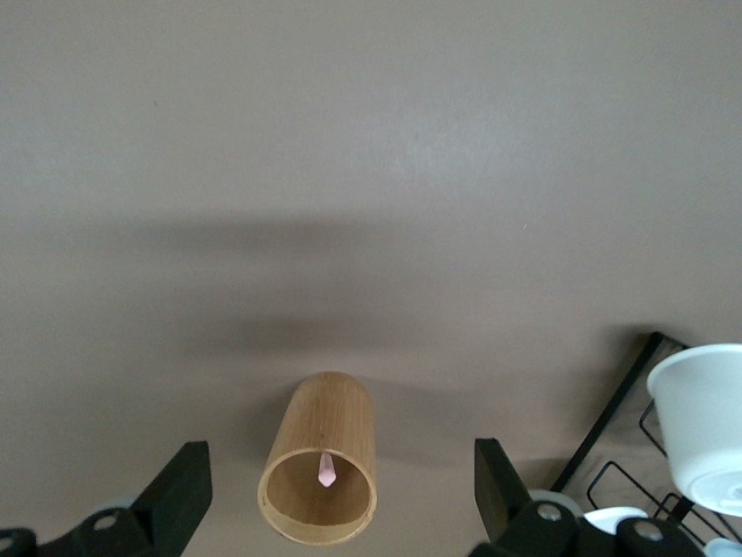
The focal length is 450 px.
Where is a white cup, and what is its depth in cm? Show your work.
Position in the image: (693, 385)
Opposite edges: (694, 348), (694, 501)
Size in pixels = 501 - 348 = 153 px
Physical size ≈ 10.5 cm
Depth = focal length * physical size / size in pixels = 450 * 10.5 / 153 = 30.9 cm
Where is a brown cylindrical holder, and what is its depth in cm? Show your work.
Position in the image: (328, 418)
Opposite edges: (268, 458), (375, 458)
Size in pixels = 375 - 268 = 107 px
Physical size ≈ 7.7 cm
Depth = focal length * physical size / size in pixels = 450 * 7.7 / 107 = 32.4 cm
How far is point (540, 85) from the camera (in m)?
0.371
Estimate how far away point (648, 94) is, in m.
0.372
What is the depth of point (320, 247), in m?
0.399
